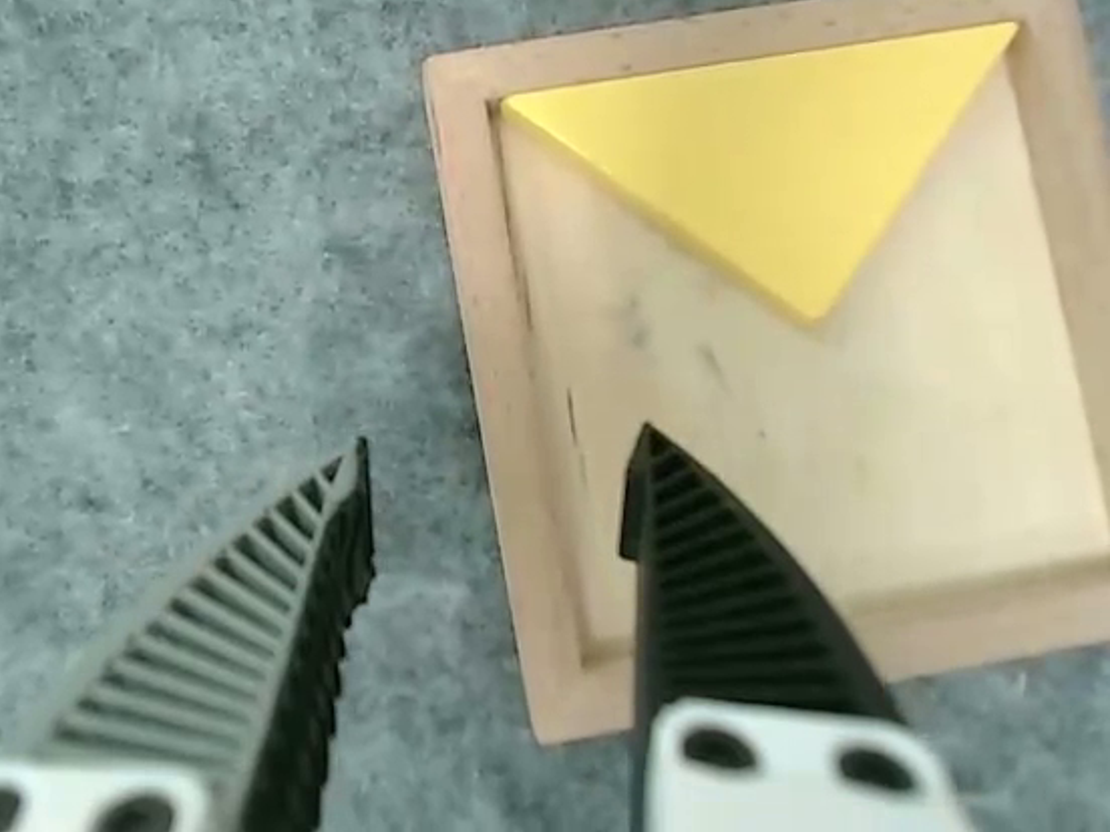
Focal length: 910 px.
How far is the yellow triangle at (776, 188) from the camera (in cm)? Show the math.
Real size ~ 4.7 cm
Edges: (757, 59), (795, 314)
Apparent size = sqrt((795 - 757)**2 + (314 - 59)**2) = 258 px
Depth = focal length * real size / apparent size = 910 * 4.7 / 258 = 16.6 cm
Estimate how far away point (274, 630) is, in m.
0.09
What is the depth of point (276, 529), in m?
0.11
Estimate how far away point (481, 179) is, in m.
0.16
